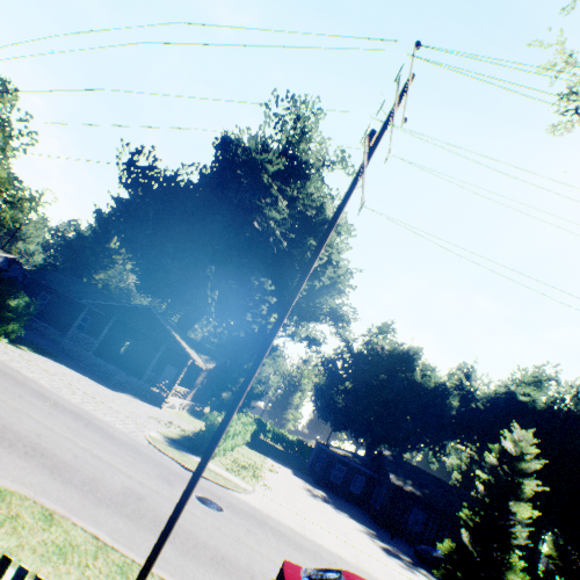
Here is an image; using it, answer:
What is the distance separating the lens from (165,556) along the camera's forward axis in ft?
24.9

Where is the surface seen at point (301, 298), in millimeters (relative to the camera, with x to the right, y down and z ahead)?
(1476, 1275, 51427)

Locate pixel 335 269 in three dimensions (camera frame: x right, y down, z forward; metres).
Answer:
(6.01, -2.61, 49.36)

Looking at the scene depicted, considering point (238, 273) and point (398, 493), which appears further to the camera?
point (238, 273)

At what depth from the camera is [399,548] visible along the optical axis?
2360cm

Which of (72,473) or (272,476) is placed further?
(272,476)

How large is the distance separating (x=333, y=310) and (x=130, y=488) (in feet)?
141

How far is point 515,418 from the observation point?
127ft

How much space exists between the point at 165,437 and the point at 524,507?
18398 millimetres

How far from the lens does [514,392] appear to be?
41.3 metres

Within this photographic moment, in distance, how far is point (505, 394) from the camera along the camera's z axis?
130 ft

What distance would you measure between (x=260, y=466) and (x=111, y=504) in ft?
63.6

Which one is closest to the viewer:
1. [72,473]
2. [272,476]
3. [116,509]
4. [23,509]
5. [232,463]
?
[23,509]

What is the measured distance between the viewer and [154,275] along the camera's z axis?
126ft

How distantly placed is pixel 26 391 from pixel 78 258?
133 feet

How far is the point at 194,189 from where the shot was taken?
111ft

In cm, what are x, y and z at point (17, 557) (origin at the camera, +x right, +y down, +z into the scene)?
(-399, 392, 520)

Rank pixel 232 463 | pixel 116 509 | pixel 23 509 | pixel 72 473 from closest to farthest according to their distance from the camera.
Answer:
1. pixel 23 509
2. pixel 116 509
3. pixel 72 473
4. pixel 232 463

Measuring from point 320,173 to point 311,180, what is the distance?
1.13 m

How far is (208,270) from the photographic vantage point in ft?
104

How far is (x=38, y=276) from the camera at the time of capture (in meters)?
36.5

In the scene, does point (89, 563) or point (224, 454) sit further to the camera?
point (224, 454)

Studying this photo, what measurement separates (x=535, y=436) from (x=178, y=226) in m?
38.8
